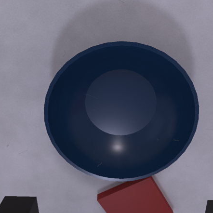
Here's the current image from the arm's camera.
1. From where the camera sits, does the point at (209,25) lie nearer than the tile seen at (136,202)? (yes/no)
Yes
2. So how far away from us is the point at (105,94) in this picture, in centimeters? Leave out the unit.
22.7
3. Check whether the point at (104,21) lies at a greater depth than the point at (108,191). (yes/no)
No
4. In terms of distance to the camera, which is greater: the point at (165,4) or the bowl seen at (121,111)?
bowl seen at (121,111)
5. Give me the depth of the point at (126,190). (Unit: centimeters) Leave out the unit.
26.4
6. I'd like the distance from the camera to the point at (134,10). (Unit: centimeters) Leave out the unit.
20.2
